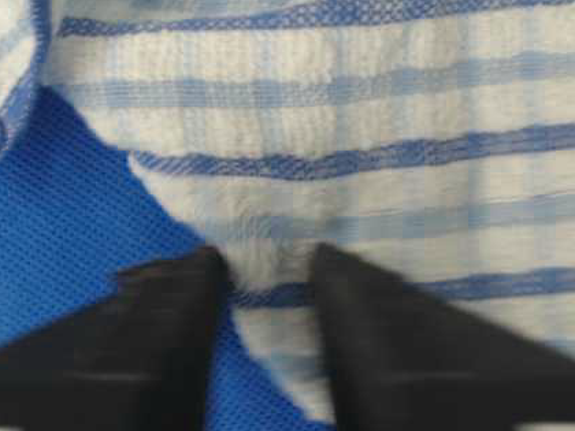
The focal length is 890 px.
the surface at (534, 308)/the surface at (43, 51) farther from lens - The surface at (534, 308)
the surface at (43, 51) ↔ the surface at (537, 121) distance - 0.091 m
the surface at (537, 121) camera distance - 0.168 m
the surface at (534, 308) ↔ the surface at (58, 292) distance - 0.094 m
